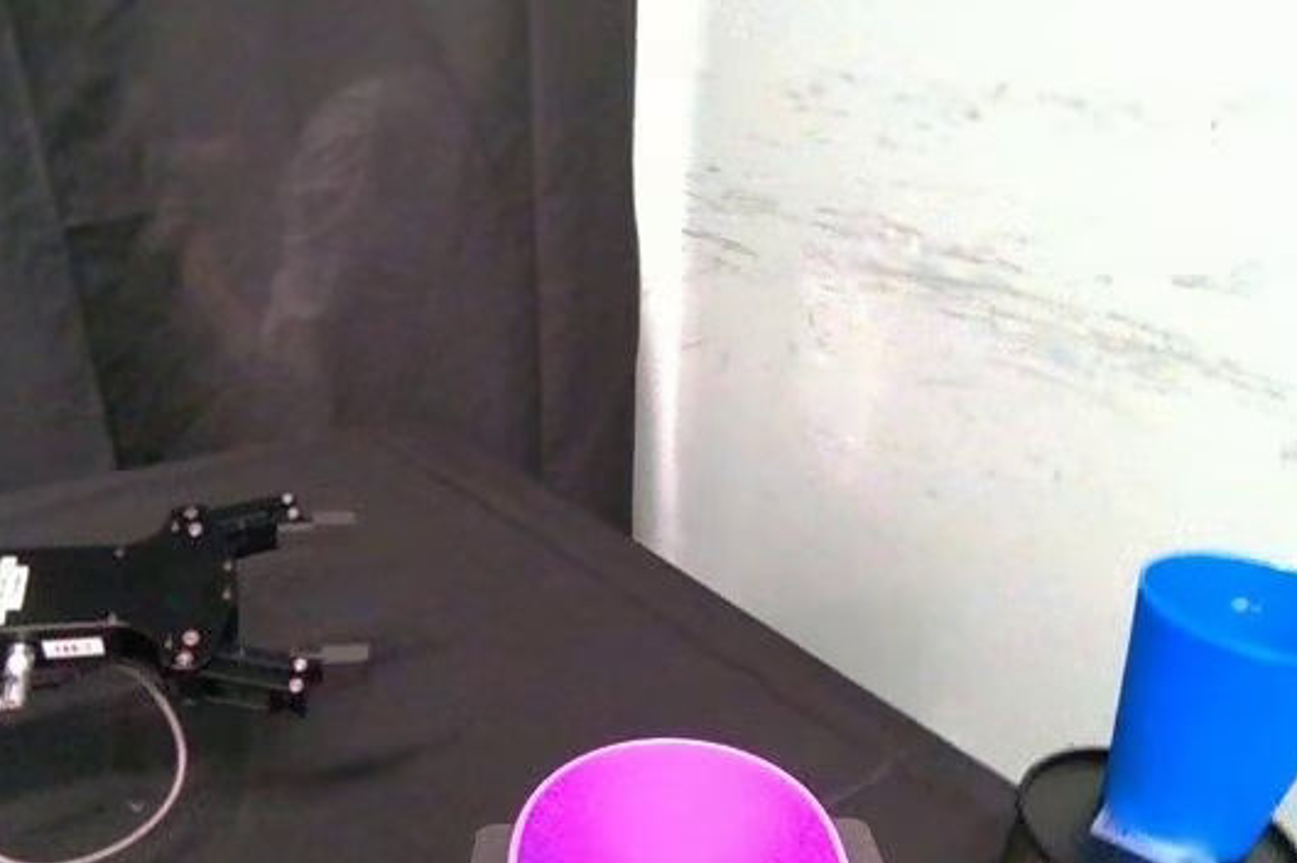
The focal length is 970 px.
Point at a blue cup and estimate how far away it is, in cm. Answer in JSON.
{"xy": [1249, 653], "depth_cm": 25.5}
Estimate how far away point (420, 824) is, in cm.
43.8
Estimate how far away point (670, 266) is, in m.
1.028
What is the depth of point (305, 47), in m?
0.744
